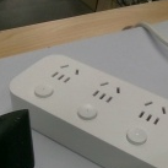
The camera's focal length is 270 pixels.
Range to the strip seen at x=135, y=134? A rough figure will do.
19 cm, roughly.

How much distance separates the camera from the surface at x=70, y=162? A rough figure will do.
About 20 cm from the camera.

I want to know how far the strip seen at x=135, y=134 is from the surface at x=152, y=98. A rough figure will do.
They're about 4 cm apart.

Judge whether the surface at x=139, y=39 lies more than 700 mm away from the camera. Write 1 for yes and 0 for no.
0

